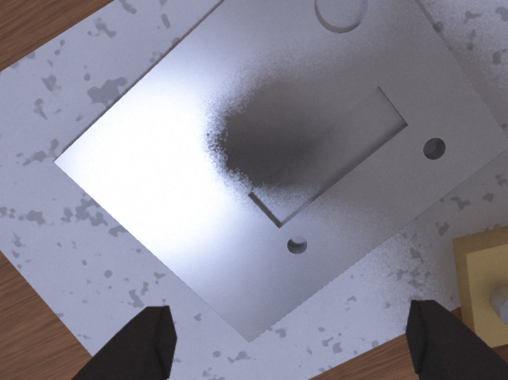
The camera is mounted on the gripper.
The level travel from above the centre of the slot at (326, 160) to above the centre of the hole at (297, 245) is 47 millimeters.
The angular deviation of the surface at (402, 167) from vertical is 90°.
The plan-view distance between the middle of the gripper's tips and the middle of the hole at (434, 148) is 82 millimeters.
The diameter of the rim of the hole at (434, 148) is 11 millimeters.
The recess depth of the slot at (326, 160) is 5 millimeters.
